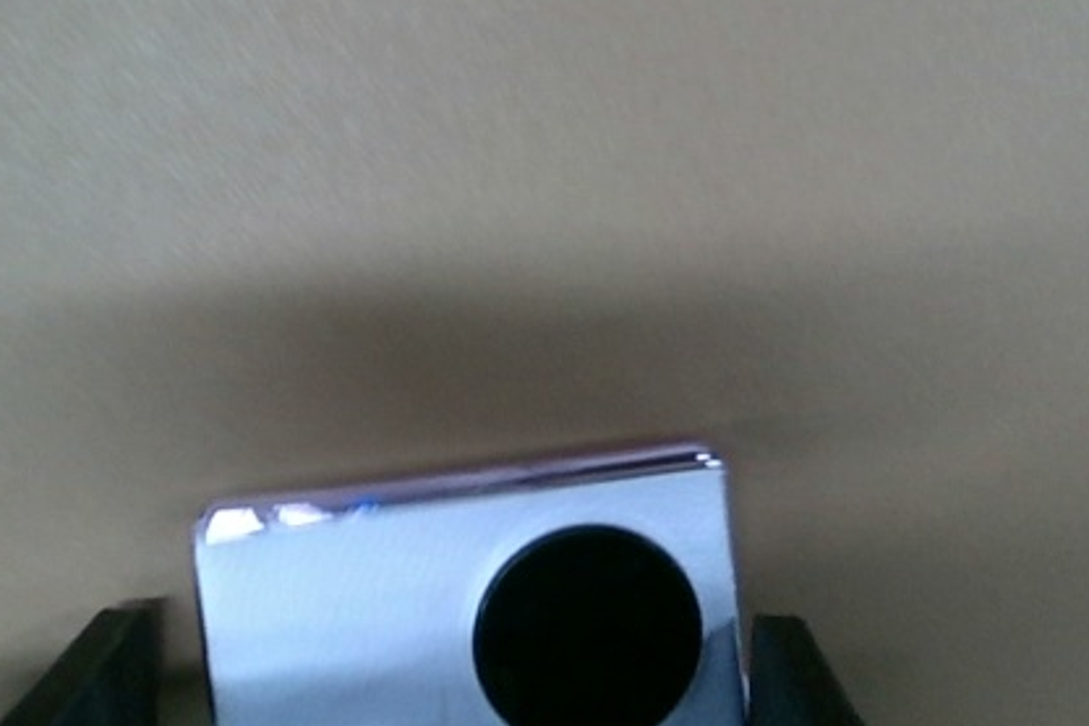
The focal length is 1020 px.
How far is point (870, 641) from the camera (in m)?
0.16
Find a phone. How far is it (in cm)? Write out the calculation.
Position in the image: (476, 672)
Edge pixels: (212, 697), (738, 653)
Span in the image = √((738 - 212)² + (697 - 653)²) = 528 px
Physical span ≈ 7.4 cm
Distance = focal length · physical span / span in the image = 1020 · 7.4 / 528 = 14.3 cm
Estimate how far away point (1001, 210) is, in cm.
16.3
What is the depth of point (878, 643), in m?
0.16
